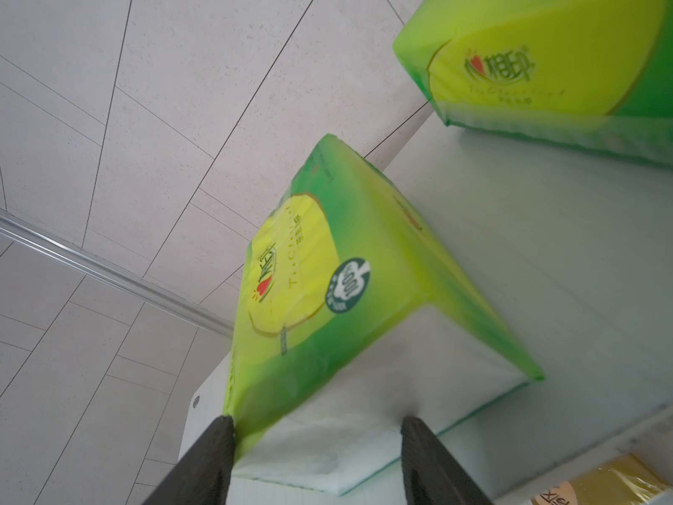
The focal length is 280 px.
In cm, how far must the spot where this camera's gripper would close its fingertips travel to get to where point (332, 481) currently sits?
3.2

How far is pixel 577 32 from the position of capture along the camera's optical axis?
0.264 ft

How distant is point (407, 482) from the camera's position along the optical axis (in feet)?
0.283

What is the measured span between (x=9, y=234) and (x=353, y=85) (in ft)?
2.194

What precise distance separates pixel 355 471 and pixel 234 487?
128 mm

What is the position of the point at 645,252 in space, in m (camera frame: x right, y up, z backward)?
(0.093, 0.000, -0.093)

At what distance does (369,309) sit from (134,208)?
497mm

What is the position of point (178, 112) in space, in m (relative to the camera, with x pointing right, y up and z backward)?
(-0.180, 0.147, -0.316)

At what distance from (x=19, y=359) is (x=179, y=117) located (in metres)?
0.511

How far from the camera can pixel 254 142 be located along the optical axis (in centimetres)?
33.4

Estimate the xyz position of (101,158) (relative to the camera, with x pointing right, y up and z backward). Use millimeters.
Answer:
(-322, 120, -369)

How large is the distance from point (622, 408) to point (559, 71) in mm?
92

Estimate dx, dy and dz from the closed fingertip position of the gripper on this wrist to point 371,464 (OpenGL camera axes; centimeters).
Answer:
(1.9, -2.0, -1.2)

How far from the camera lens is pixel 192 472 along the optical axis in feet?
0.208

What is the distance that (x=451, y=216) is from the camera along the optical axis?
6.21 inches

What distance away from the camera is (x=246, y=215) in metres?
0.425

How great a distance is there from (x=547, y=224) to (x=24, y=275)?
0.773m

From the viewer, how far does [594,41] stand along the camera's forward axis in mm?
79

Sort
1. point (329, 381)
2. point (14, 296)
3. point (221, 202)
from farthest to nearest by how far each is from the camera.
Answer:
point (14, 296)
point (221, 202)
point (329, 381)

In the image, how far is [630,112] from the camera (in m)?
0.088

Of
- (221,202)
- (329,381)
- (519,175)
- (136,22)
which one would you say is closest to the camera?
(329,381)

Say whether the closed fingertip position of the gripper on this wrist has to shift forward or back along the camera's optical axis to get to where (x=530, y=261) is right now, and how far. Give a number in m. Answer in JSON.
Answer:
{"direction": "forward", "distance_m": 0.024}

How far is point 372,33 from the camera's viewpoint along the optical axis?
0.831 feet

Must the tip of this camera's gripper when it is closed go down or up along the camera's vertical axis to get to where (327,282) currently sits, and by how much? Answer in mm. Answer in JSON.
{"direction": "up", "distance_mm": 46}

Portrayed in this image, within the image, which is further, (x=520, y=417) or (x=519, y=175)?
(x=519, y=175)

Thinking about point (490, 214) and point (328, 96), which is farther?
point (328, 96)

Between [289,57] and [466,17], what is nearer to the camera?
[466,17]
